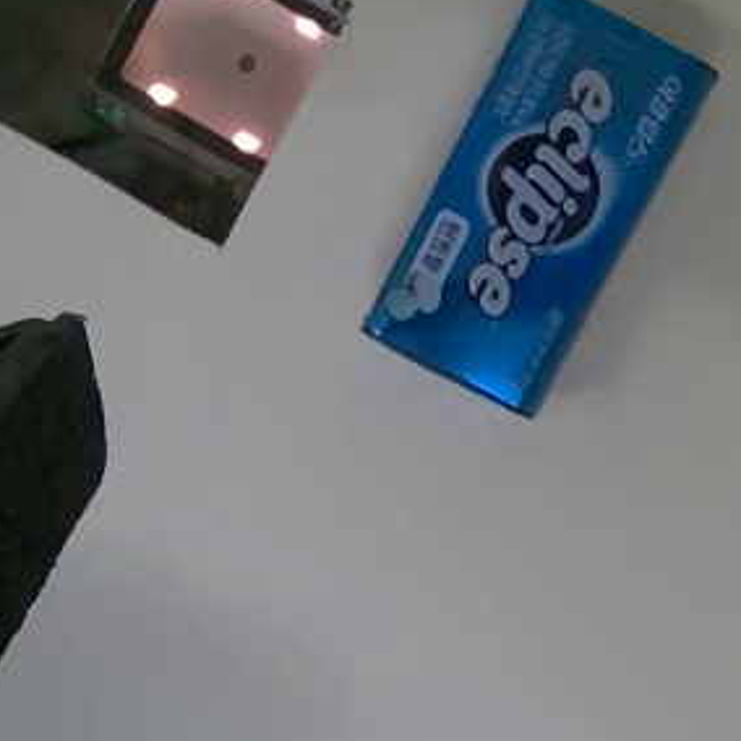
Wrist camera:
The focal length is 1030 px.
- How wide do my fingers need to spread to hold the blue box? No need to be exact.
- around 0.04 meters
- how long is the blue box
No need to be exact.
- around 0.08 meters
